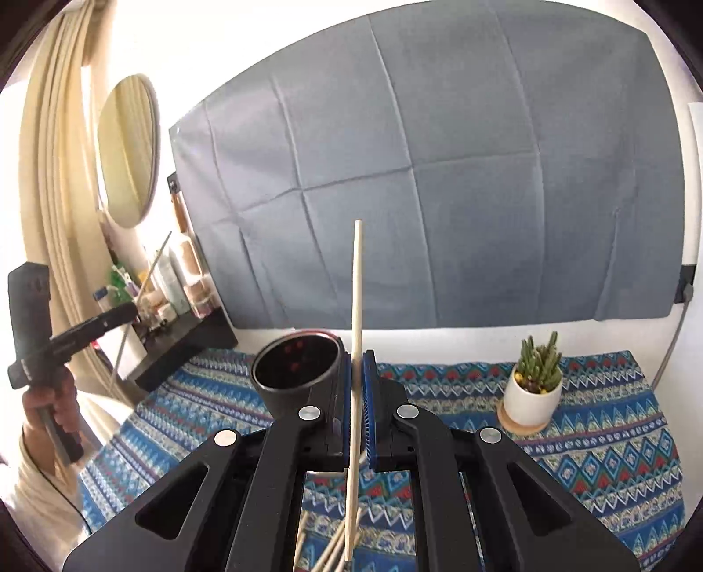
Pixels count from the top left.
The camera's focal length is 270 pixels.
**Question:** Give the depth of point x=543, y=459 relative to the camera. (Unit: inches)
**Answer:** roughly 8.6 inches

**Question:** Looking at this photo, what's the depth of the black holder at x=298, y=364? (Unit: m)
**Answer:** roughly 0.325 metres

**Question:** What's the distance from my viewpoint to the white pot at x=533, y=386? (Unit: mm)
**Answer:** roughly 254 millimetres

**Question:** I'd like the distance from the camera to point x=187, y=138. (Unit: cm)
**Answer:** roughly 50.9 centimetres

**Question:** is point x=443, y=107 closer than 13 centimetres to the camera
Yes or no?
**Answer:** no

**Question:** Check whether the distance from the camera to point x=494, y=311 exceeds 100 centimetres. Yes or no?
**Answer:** no

